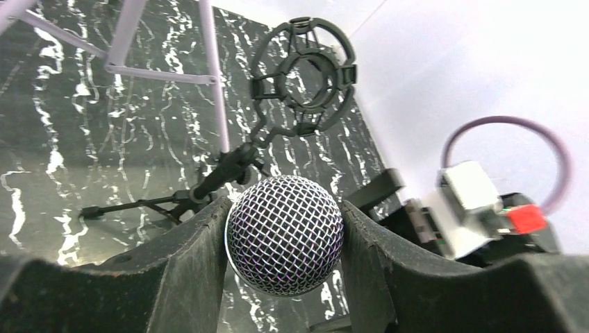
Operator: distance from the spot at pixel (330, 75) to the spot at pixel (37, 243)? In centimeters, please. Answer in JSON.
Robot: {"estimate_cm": 33.3}
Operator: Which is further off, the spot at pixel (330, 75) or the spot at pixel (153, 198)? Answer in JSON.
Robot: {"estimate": "spot at pixel (153, 198)"}
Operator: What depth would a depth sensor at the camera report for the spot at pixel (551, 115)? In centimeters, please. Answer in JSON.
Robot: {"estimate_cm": 60.3}
